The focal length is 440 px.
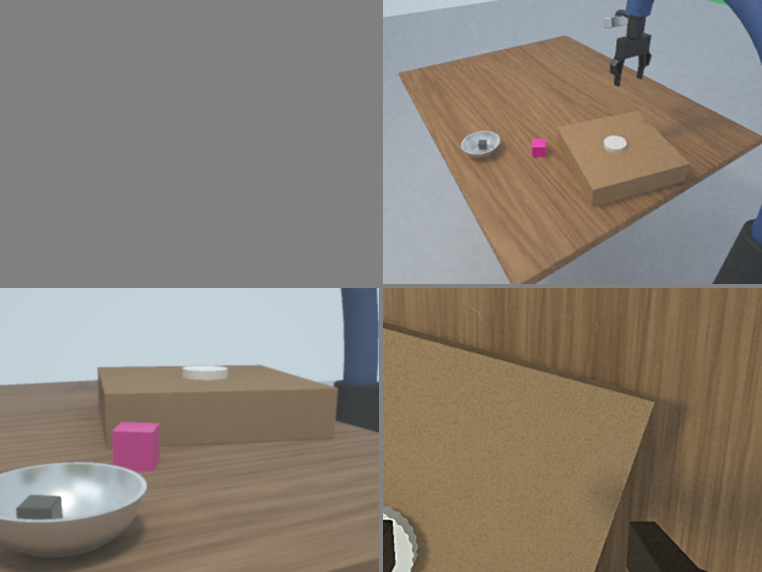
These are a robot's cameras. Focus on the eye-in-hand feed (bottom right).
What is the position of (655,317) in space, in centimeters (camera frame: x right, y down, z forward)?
(5.4, -7.5, 31.0)

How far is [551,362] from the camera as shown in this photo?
0.31m

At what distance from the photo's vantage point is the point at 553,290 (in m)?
0.30

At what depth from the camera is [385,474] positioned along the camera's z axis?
0.831 ft

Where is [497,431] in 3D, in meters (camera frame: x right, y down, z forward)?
(-0.044, 0.001, 0.255)

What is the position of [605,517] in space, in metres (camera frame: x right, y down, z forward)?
(0.020, 0.053, 0.274)

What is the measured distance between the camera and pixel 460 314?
0.29 metres

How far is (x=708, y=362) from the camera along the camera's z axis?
321mm

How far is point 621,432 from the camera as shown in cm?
26.3

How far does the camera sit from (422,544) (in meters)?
0.27

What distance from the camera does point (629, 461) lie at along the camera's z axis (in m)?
0.27

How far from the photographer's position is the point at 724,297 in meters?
0.31
